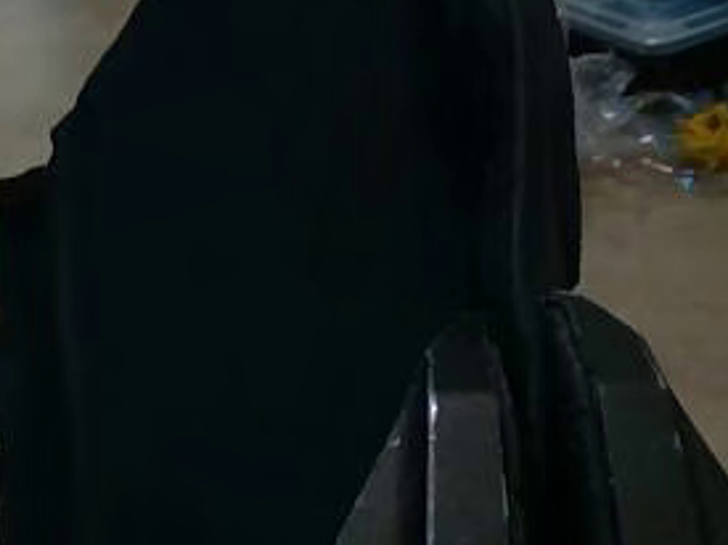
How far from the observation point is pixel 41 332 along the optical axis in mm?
150

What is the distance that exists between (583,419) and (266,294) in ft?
0.22

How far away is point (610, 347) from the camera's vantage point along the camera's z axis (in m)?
0.09

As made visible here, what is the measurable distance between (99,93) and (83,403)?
0.05 meters

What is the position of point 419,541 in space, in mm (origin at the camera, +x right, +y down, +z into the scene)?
(4, 19, 77)

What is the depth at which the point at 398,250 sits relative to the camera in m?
0.14

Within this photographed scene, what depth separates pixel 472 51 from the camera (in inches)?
5.13

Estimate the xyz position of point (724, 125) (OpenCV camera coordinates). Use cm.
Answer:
(13.8, -5.7, 40.1)

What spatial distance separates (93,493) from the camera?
0.450ft

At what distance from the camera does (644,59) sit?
16.84 inches

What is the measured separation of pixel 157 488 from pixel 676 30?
13.48 inches

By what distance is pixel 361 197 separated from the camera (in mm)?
140

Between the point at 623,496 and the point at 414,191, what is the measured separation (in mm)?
66

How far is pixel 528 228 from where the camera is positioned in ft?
0.39

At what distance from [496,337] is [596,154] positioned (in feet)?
1.09

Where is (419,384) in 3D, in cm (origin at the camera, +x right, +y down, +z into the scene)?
(0.5, 0.9, 9.4)

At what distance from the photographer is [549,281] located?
11.4cm

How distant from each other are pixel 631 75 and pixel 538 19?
318 millimetres
